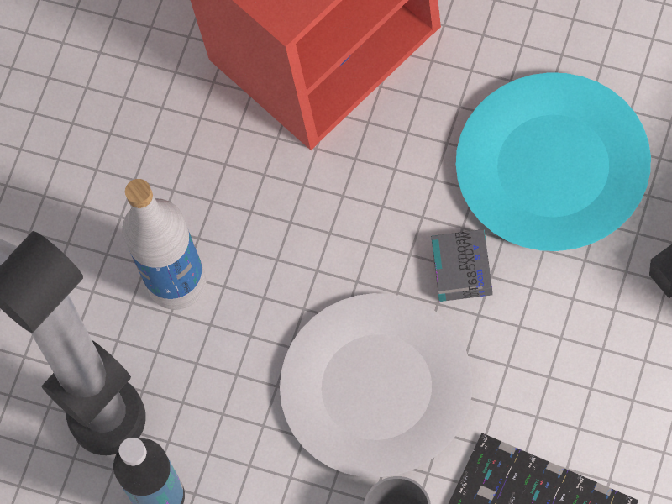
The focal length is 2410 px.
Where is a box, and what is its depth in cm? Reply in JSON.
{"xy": [461, 265], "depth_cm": 300.9}
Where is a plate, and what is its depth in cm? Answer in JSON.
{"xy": [375, 385], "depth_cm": 298.6}
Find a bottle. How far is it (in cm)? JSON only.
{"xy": [162, 249], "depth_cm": 287.0}
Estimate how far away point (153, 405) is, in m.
3.006
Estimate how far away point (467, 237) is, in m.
3.022
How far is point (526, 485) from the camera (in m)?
2.917
